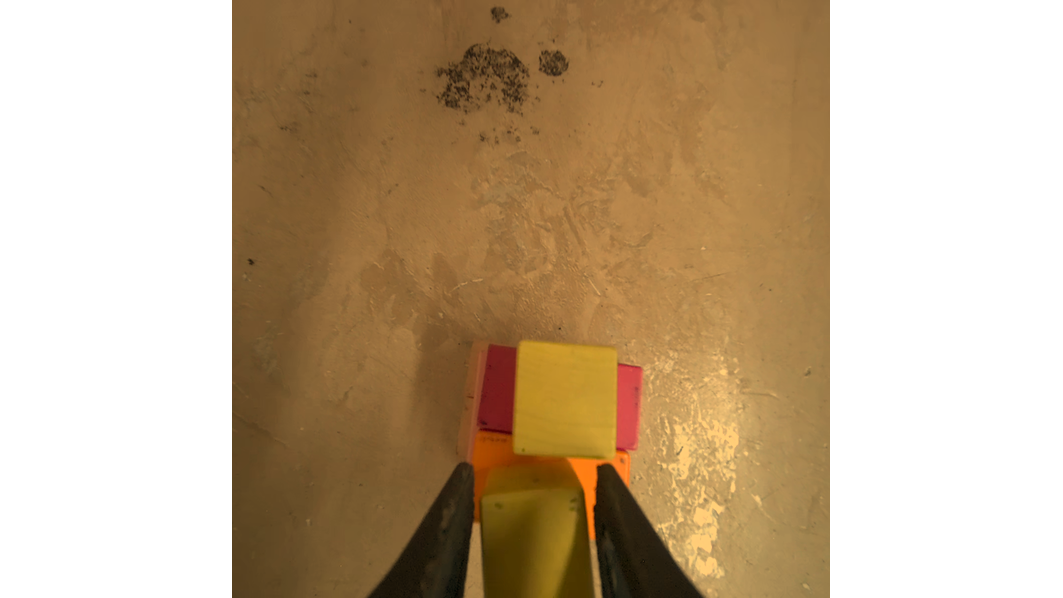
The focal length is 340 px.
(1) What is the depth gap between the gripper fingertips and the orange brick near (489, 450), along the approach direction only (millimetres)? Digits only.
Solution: 25
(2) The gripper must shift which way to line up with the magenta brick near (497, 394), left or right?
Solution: left
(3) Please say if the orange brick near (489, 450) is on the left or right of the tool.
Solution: left
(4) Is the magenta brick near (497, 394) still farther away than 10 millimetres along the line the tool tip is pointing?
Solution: Yep.
